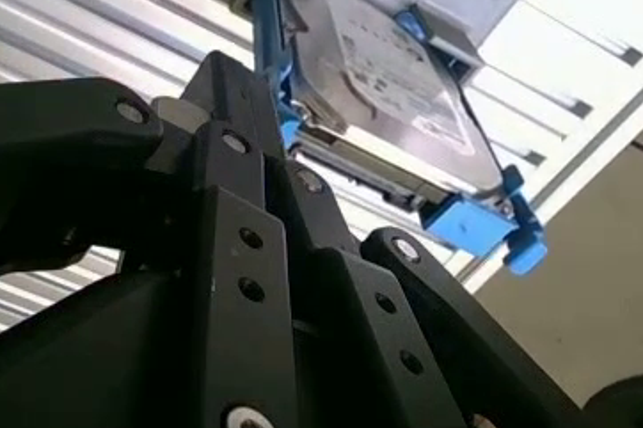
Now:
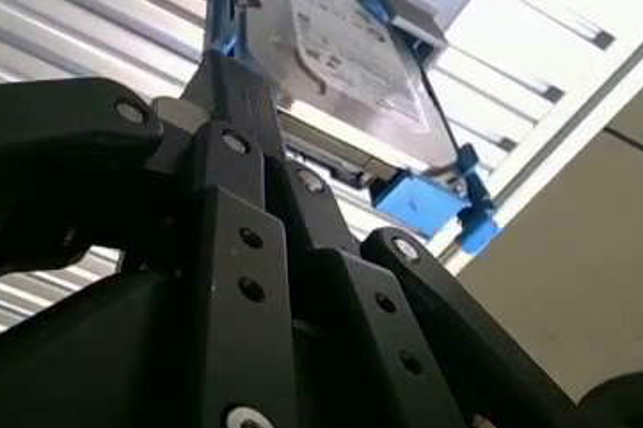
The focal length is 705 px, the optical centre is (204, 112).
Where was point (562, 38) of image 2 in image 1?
[591, 54]
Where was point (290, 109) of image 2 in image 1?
[344, 134]
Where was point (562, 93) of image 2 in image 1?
[590, 108]
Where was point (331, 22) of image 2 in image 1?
[373, 43]
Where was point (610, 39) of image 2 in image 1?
[638, 56]
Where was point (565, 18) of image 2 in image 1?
[595, 35]
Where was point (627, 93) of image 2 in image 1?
out of view
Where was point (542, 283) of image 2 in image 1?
[550, 286]
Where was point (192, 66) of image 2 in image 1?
hidden
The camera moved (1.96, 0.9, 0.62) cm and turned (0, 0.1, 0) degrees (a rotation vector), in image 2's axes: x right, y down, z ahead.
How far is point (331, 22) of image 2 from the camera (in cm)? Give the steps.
In image 1: (373, 43)
Lens distortion: small
Corrected for the turn = (373, 43) rotated by (0, -0.1, 0) degrees = (372, 43)
Parallax in x = 372 - 331 = 41 px
Pixels from centre = 372 - 204 = 168 px
Depth = (focal length · move right - pixels from centre · move ahead) / parallax = (705 · 1.96 - 168 · 0.62) / 41 = (1381.8 - 104.16) / 41 = 1277.64 / 41 = 31.2 cm
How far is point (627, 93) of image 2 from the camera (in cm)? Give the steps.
In image 1: out of view, so can't triangulate
Depth ≈ 39.9 cm
